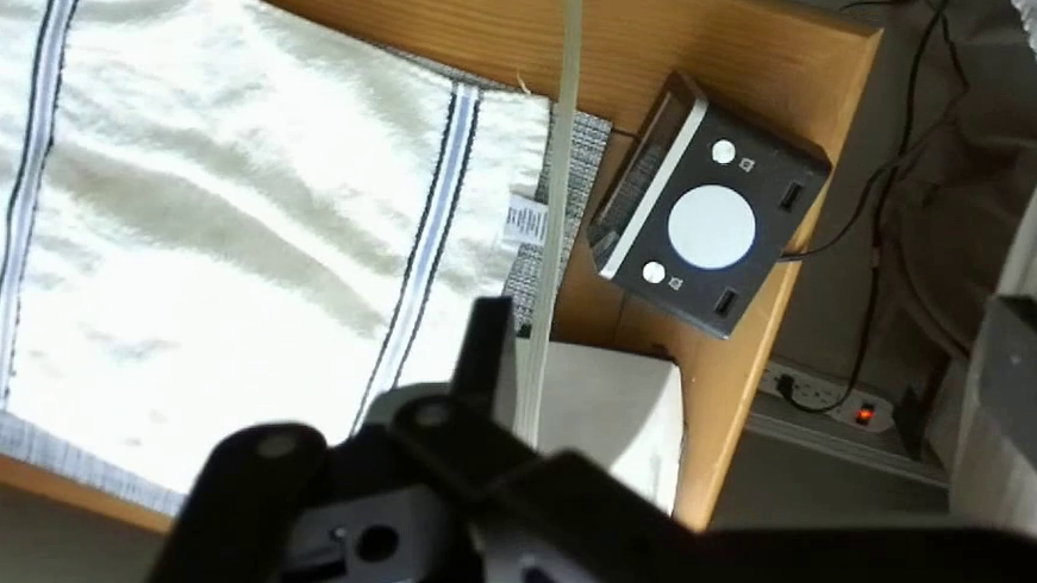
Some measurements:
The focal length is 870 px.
Before I do anything, I need to know how wide the white disc at <711, 220> is. -> roughly 0.039m
What is the depth value of the white disc at <711, 220>? -> roughly 0.398m
